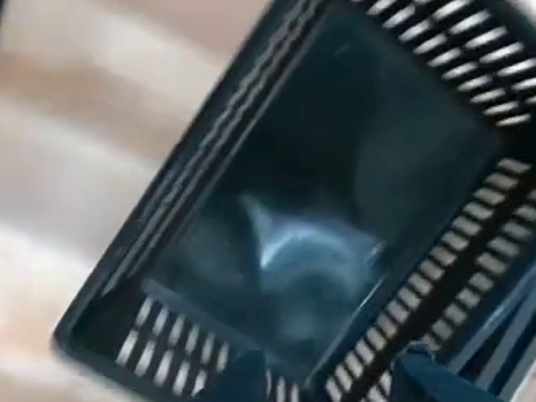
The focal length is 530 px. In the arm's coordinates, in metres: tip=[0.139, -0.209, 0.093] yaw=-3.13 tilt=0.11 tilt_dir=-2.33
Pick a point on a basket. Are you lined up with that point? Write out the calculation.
Basket: pixel (354, 231)
Spot straight below the gripper: (287, 254)
Gap right in the image: about 0.027 m
Gap up in the image: about 0.009 m
Image right, in the arm's axes = (cos(yaw), sin(yaw)) = (cos(-3.13), sin(-3.13)) = (-1.000, -0.012)
Image up, in the arm's axes = (-sin(yaw), cos(yaw)) = (0.012, -1.000)
Move = gap right * image right + gap up * image up = 0.027 * (-1.000, -0.012) + 0.009 * (0.012, -1.000) = (-0.027, -0.009) m
New position = tip + move = (0.139, -0.209) + (-0.027, -0.009) = (0.112, -0.218) m
Length of the move = sqrt((-0.027)^2 + (-0.009)^2) = 0.028 m
Lined up (within 0.02 m)? 0.028 >= 0.02, so no
